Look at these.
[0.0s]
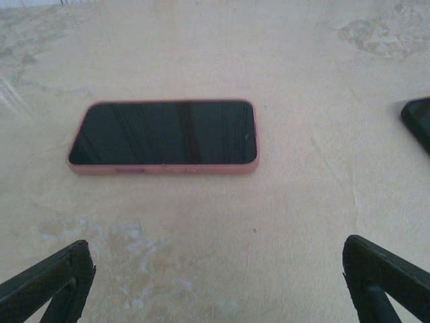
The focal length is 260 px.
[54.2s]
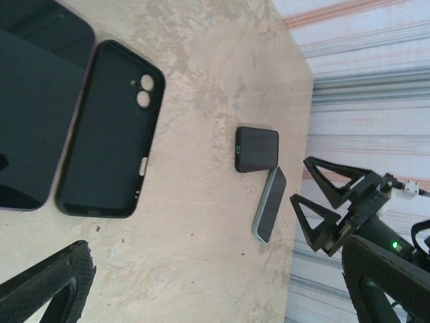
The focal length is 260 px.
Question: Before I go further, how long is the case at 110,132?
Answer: approximately 15.2 centimeters

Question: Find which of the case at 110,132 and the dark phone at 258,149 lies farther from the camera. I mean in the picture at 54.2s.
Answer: the dark phone

